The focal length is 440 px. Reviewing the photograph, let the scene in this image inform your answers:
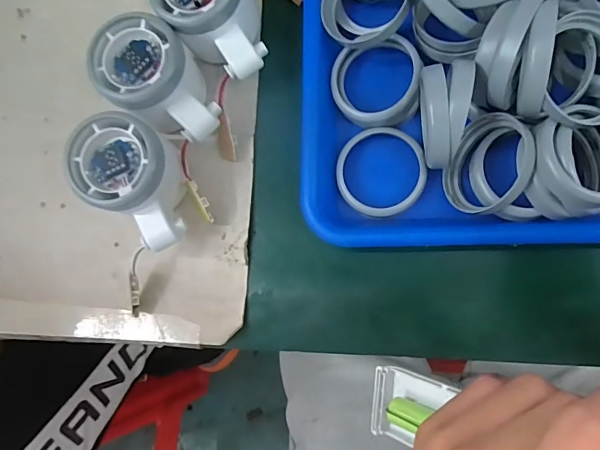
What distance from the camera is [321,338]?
0.924 feet

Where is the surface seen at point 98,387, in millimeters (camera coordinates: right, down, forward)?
(-219, 179, 493)

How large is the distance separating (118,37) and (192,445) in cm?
92.0

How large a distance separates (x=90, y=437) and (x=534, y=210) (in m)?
0.51

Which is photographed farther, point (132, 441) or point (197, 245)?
point (132, 441)

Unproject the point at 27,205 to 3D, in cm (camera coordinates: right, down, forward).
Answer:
(-19.2, -1.3, 33.3)

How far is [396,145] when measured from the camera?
11.17 inches

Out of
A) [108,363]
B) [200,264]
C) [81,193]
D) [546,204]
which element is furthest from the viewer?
[108,363]

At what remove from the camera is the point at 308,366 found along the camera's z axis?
45.2 centimetres

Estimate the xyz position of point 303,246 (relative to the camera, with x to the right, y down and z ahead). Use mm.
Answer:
(4, 15, 296)

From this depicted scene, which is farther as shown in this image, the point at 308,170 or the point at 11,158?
the point at 11,158

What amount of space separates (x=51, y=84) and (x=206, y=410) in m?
0.82

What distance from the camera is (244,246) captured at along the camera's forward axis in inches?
11.74

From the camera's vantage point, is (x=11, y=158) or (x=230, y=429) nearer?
(x=11, y=158)

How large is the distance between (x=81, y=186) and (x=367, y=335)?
194 mm

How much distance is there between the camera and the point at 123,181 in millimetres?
272

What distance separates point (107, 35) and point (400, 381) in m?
0.27

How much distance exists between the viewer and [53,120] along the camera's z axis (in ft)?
1.13

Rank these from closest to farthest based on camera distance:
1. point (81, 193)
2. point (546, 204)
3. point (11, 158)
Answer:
point (546, 204) < point (81, 193) < point (11, 158)

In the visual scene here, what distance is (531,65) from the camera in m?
0.22

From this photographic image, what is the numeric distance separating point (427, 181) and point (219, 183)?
14.0cm

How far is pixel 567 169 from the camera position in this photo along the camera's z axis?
22.7 cm

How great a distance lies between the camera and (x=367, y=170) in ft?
0.93
